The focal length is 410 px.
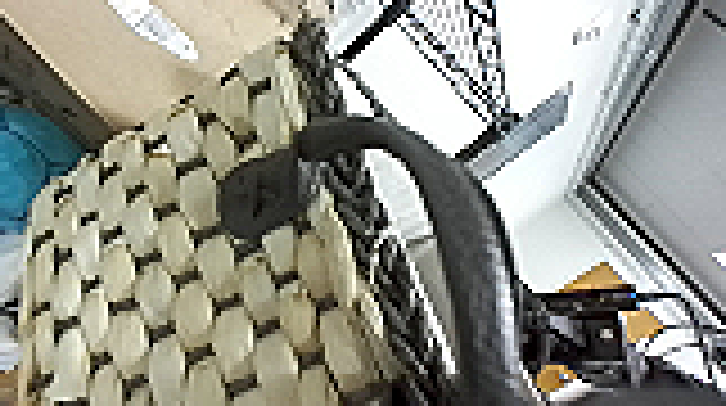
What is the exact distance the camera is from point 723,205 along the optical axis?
2264 mm

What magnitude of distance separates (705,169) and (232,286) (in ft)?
9.195

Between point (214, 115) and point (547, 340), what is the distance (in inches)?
14.63

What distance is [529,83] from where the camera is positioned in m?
1.452

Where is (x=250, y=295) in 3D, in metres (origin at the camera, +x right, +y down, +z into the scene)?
(-0.038, 0.032, 0.136)

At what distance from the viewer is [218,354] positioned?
13.6 cm

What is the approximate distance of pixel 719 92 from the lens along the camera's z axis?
1.814m

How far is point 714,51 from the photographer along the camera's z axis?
1703 millimetres

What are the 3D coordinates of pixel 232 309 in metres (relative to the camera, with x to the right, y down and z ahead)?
(-0.045, 0.037, 0.138)

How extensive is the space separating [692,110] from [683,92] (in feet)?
0.361

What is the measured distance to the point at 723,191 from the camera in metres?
2.195

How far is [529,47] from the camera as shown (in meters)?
1.257

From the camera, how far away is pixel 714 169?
2.140 metres

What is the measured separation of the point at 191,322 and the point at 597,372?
0.419 m
